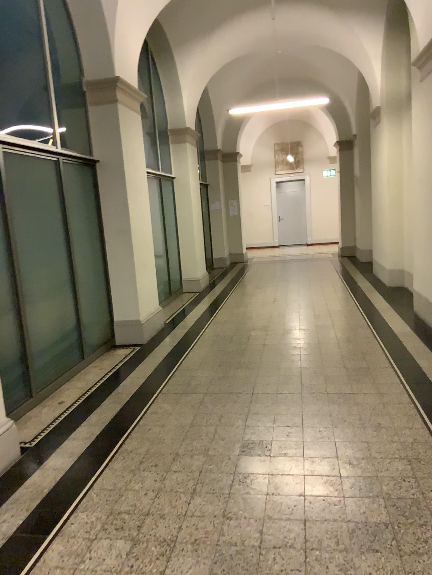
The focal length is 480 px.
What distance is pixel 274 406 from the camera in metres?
3.65

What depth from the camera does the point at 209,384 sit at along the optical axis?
425 centimetres

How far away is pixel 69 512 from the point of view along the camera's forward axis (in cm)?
251

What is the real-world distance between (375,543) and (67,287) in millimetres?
3576

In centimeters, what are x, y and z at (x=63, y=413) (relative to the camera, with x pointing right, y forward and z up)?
(-121, 381, -105)

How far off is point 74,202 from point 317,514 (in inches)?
148

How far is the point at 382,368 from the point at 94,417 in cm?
250

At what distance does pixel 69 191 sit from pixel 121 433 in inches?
102

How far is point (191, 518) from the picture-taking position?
2.40 m

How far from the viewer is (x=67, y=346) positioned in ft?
15.4

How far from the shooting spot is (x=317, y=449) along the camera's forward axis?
2.96 meters

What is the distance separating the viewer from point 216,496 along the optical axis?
2.57 metres

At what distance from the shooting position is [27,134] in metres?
4.03

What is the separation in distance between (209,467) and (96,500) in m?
0.67

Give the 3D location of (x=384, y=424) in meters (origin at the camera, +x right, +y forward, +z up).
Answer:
(1.13, 3.20, -0.96)

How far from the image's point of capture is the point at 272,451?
298 centimetres

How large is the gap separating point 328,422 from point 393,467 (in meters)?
0.65

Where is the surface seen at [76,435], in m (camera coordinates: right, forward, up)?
(-0.99, 3.41, -1.10)
